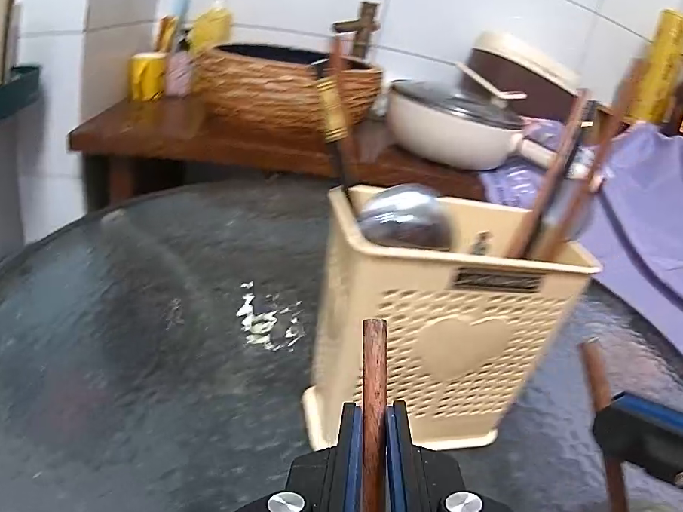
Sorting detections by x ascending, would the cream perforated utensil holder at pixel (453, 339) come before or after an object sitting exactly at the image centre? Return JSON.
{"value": "after"}
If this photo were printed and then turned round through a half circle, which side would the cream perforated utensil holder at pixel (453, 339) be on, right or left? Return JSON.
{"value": "left"}
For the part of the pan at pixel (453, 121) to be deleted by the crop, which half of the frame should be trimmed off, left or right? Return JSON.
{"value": "right"}
